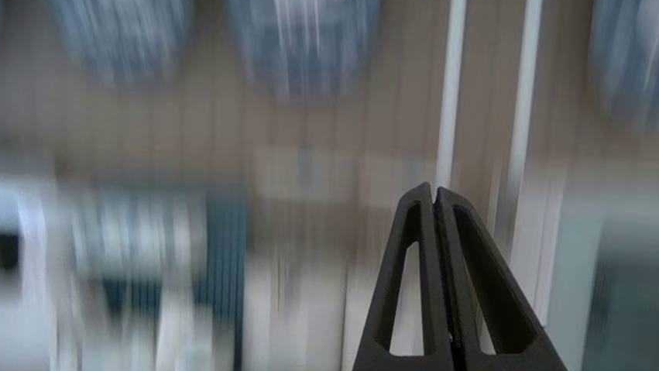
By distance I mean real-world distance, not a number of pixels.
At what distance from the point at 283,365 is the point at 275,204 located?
0.983 ft

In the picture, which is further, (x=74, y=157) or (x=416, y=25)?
(x=74, y=157)

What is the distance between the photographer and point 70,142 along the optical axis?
1.341 meters

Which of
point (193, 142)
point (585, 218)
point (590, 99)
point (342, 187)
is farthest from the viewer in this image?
point (193, 142)

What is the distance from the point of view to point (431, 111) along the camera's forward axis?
120.4cm

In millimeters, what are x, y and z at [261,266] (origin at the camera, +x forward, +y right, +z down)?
(961, -124, 151)

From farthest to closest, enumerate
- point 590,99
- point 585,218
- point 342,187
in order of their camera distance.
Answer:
point 590,99 → point 342,187 → point 585,218

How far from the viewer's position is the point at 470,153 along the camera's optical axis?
1.191 metres

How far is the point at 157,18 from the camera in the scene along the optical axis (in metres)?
0.849

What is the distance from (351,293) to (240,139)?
0.530m

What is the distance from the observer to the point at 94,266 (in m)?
1.013

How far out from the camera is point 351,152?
1.243m

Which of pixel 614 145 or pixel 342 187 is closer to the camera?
pixel 342 187

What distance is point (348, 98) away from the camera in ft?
4.029

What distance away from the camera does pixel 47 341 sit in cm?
94.9

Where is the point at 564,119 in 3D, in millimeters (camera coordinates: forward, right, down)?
(1161, 559, -159)

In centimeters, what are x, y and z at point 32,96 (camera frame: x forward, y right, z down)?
(134.4, -71.5, -21.3)

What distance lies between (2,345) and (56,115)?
59.8 cm

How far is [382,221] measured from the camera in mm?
865

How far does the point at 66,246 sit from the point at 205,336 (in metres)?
0.304

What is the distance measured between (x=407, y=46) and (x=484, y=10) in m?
0.190

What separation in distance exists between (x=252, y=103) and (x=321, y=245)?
18.21 inches

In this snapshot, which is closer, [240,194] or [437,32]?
[240,194]
